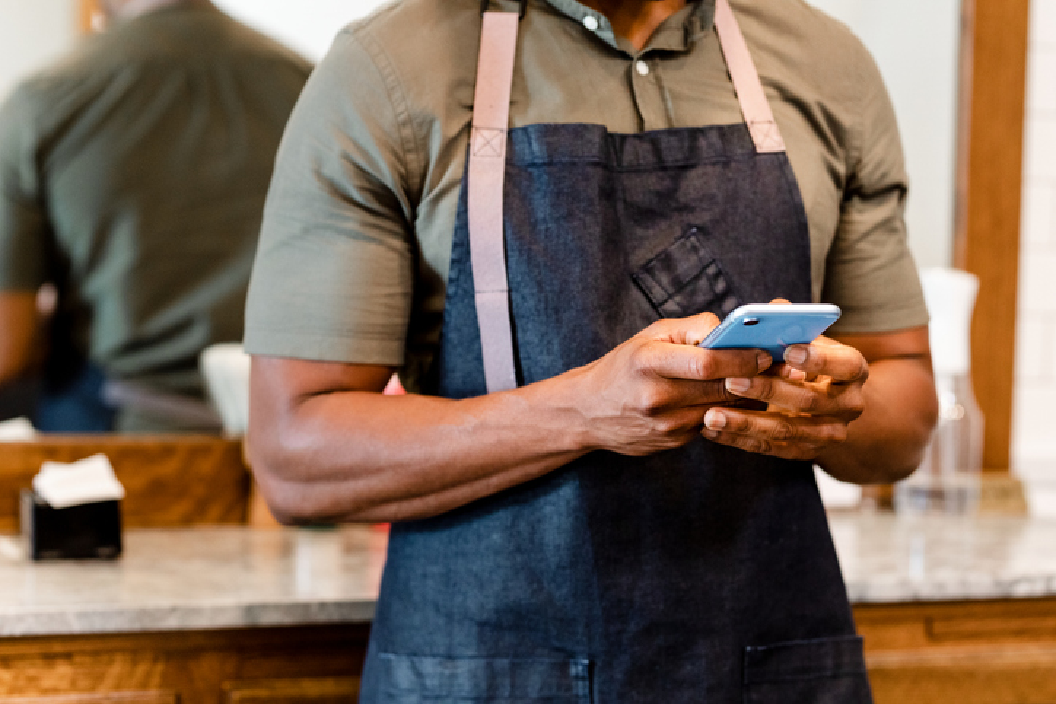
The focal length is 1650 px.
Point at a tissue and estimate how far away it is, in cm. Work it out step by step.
Location: (78, 483)
Endpoints: (34, 484), (118, 481)
Size in the image = √((118 − 34)² + (484 − 481)²) = 84 px
Real size ≈ 9.7 cm
Depth = focal length × real size / size in the image = 1650 × 9.7 / 84 = 190.5 cm
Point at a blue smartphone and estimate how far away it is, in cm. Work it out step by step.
Location: (772, 327)
Endpoints: (700, 343), (839, 315)
Size in the image = √((839 − 700)² + (343 − 315)²) = 142 px
Real size ≈ 10.4 cm
Depth = focal length × real size / size in the image = 1650 × 10.4 / 142 = 120.8 cm
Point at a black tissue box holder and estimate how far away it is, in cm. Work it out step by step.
Location: (70, 529)
Endpoints: (22, 523), (120, 535)
Size in the image = √((120 − 22)² + (535 − 523)²) = 99 px
Real size ≈ 11.1 cm
Depth = focal length × real size / size in the image = 1650 × 11.1 / 99 = 185.0 cm
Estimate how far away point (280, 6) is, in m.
2.089
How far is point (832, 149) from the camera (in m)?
1.514
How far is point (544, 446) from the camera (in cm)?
135.4
